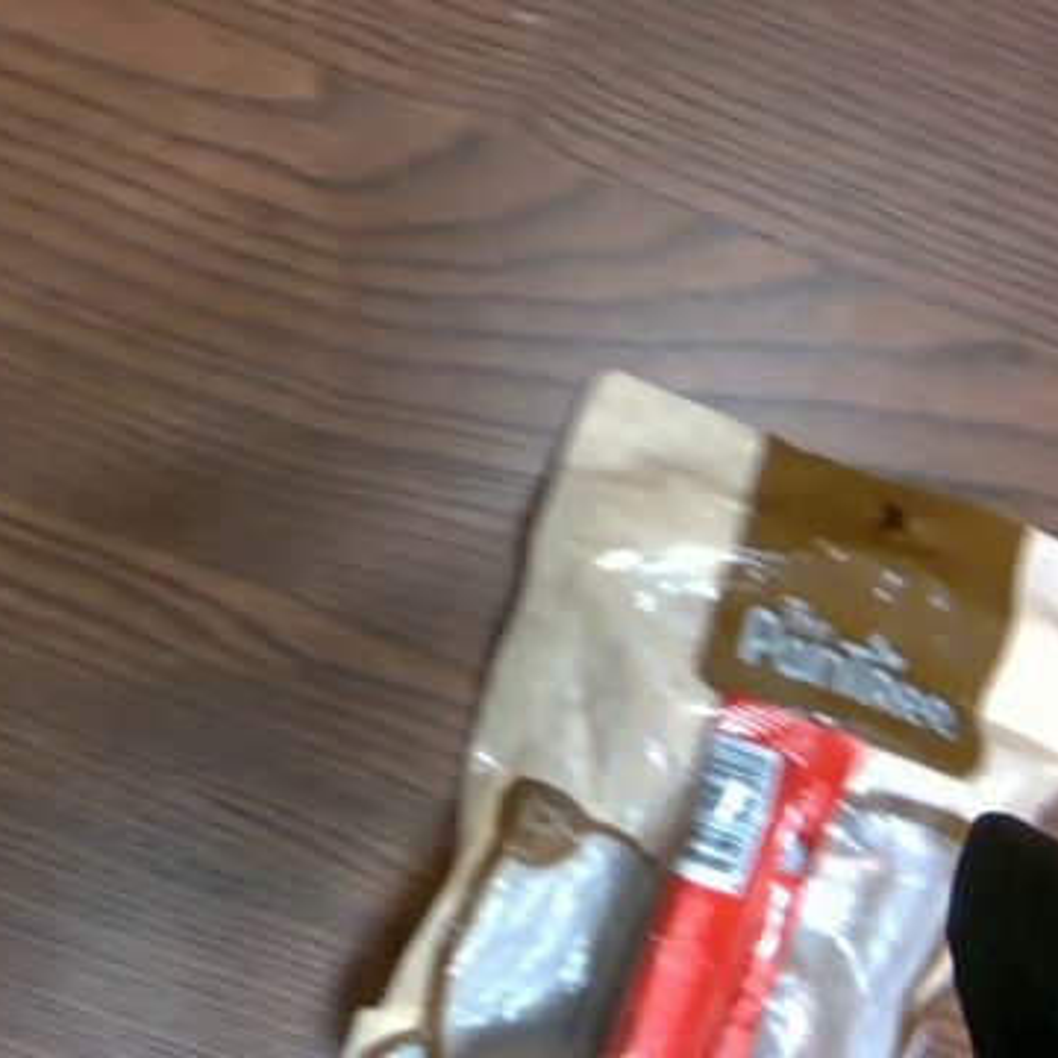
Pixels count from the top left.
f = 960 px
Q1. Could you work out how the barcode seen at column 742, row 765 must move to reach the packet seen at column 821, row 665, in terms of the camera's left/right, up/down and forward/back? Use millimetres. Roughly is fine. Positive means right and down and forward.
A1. [20, -21, 5]

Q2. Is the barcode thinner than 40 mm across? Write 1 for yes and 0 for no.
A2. 1

